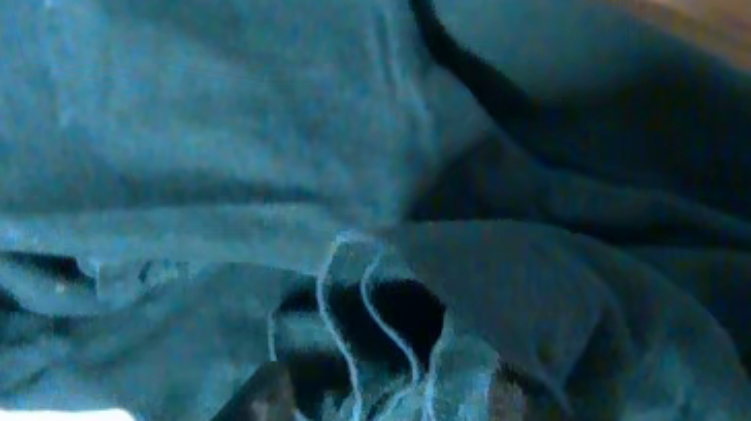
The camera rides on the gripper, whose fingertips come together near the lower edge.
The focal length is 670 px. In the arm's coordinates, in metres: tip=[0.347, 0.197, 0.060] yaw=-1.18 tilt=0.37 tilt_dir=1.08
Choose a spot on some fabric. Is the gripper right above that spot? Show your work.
Fabric: pixel (260, 137)
Going straight down, the gripper lands at: (460, 270)
Gap right in the image ≈ -0.038 m
Gap up in the image ≈ 0.034 m
Image right, in the arm's axes = (cos(yaw), sin(yaw)) = (cos(-1.18), sin(-1.18)) = (0.381, -0.925)
Image up, in the arm's axes = (-sin(yaw), cos(yaw)) = (0.925, 0.381)
Move = gap right × image right + gap up × image up = -0.038 × (0.381, -0.925) + 0.034 × (0.925, 0.381) = (0.017, 0.048) m
Goal = tip + move = (0.347, 0.197) + (0.017, 0.048) = (0.364, 0.245) m
Distance to move = √(0.017² + 0.048²) = 0.051 m
Lined up (within 0.02 m)? 0.051 ≥ 0.02, so no
